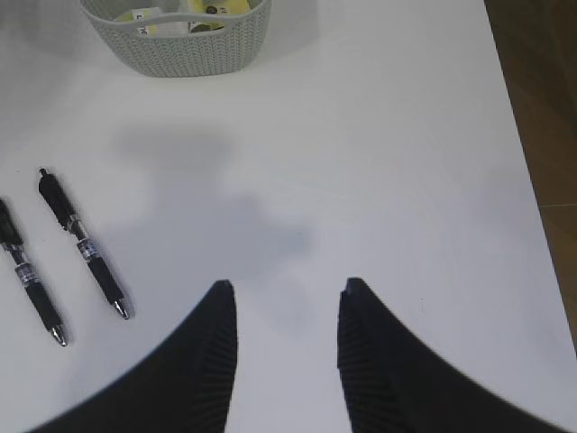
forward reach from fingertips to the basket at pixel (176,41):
0.266 m.
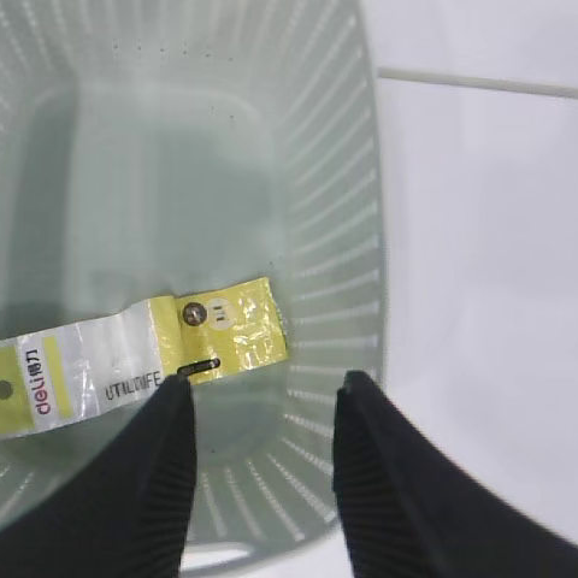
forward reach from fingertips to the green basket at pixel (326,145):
0.125 m.
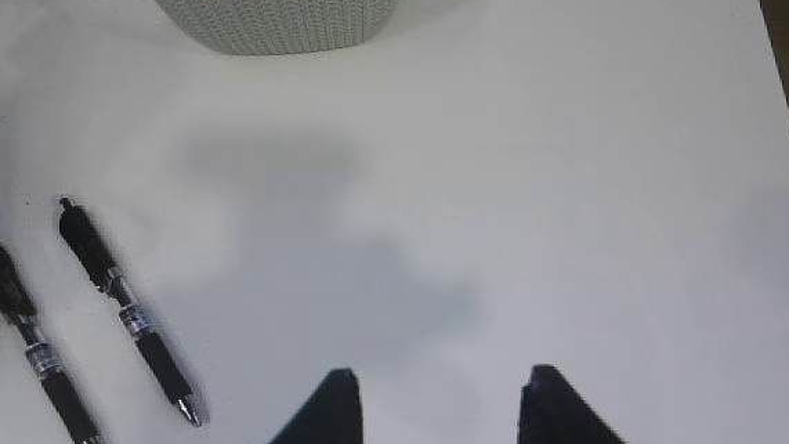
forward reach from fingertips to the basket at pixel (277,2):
0.270 m.
